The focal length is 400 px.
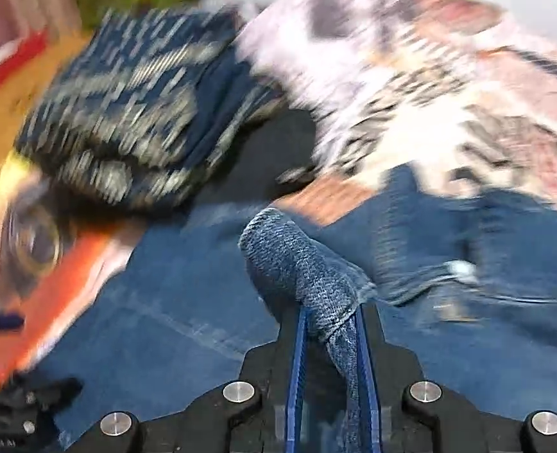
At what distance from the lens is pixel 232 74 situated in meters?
0.403

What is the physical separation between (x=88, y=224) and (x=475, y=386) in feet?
1.356

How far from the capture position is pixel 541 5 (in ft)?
3.104

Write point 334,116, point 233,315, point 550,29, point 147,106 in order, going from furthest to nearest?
point 550,29 → point 334,116 → point 147,106 → point 233,315

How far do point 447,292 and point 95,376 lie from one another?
238 mm

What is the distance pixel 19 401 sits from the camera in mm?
178

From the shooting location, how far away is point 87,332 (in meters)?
0.264

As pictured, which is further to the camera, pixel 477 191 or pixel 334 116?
pixel 334 116

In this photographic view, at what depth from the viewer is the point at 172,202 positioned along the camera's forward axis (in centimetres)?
31.6

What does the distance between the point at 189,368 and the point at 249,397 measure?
0.545 feet

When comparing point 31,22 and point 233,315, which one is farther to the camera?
point 31,22

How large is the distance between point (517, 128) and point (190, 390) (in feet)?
1.492

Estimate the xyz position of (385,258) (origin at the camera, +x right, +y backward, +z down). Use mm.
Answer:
(72, -260, 22)

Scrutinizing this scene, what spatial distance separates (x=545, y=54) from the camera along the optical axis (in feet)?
1.611

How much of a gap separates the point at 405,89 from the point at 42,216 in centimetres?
45.3

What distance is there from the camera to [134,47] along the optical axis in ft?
1.276

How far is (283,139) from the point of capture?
41.3cm

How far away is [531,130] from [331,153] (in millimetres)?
285

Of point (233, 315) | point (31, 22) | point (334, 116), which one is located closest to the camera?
point (233, 315)

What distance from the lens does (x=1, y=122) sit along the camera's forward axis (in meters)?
0.633

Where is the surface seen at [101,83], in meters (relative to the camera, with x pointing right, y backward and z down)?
(-0.181, -0.351, -0.140)

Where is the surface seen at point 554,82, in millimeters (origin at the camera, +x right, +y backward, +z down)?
(428, -480, -228)

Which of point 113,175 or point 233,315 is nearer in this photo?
point 233,315
